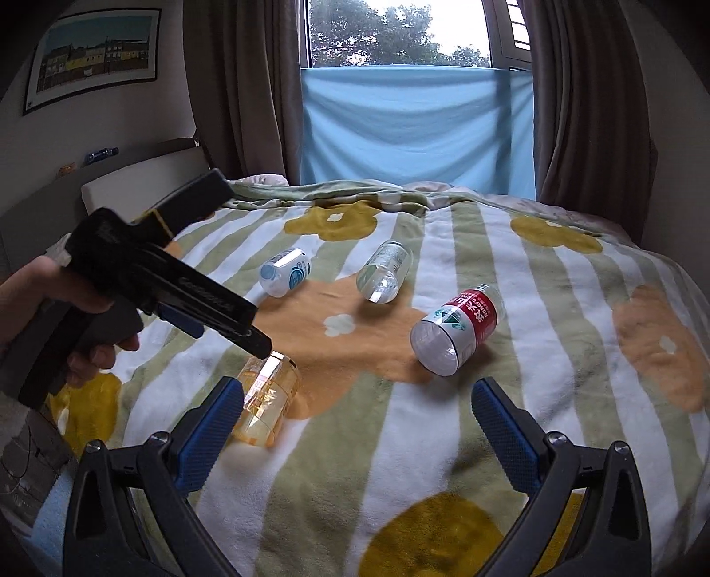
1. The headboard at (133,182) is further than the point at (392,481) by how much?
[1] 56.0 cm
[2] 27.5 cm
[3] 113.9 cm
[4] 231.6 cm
[1]
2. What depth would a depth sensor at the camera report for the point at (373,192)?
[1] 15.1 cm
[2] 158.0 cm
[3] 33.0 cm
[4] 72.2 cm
[4]
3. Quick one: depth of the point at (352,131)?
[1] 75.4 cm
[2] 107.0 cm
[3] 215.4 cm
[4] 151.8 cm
[2]
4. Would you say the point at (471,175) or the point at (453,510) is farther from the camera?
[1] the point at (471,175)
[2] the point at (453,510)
[1]
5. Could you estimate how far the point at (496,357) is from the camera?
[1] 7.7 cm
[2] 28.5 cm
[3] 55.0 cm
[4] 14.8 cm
[2]
